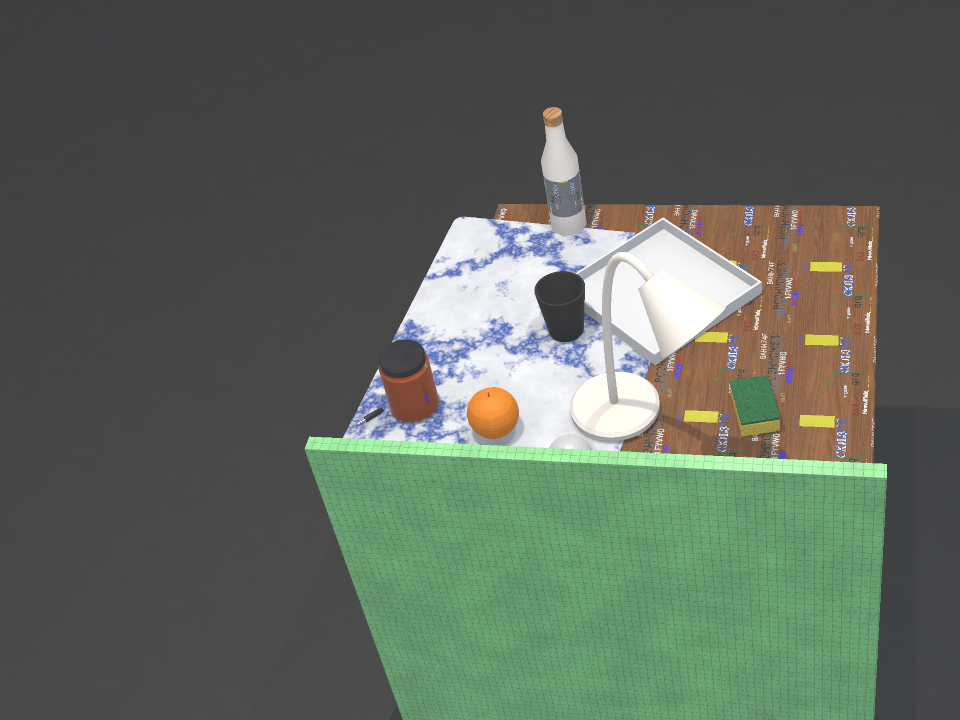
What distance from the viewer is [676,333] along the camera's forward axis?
187.4 cm

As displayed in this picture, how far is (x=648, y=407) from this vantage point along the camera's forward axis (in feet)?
7.091

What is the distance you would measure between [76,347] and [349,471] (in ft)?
6.262

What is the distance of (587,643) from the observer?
6.321ft

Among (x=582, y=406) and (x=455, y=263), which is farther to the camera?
(x=455, y=263)

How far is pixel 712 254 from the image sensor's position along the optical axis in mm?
2374

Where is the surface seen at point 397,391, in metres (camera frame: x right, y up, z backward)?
(-0.122, -0.047, -2.189)

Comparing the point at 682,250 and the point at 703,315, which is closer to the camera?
the point at 703,315

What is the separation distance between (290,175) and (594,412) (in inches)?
73.96

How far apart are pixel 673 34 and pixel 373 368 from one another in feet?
4.573

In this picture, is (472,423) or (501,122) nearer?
(472,423)

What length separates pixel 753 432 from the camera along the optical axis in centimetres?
211.3

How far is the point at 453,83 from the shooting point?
4.020 m

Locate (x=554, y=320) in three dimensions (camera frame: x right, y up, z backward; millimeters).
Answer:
(114, 61, -2272)

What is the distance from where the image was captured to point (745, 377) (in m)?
2.200

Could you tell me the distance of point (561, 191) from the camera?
7.955 ft

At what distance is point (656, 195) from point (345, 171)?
820 mm
